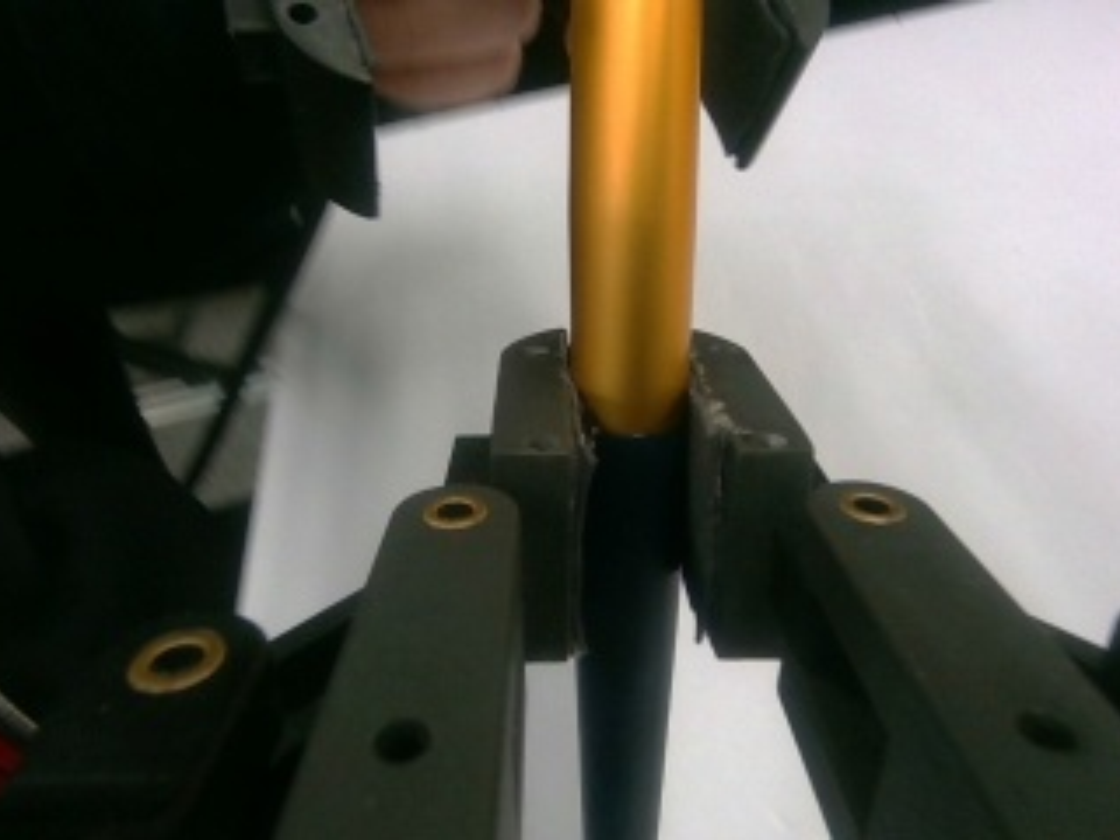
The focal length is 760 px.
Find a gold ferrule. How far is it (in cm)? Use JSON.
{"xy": [631, 36], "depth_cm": 7.9}
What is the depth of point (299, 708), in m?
0.067
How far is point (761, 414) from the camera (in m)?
0.085
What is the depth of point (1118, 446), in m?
0.241
